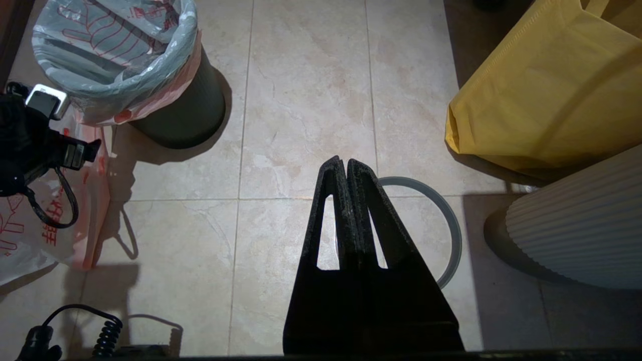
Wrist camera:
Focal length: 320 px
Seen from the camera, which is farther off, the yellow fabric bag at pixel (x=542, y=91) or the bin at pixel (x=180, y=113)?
the bin
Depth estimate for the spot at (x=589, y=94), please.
0.445 meters
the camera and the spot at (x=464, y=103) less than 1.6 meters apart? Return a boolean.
true
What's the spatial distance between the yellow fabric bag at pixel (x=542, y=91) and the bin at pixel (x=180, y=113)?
0.623 meters
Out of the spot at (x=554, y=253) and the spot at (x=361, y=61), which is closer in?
the spot at (x=554, y=253)
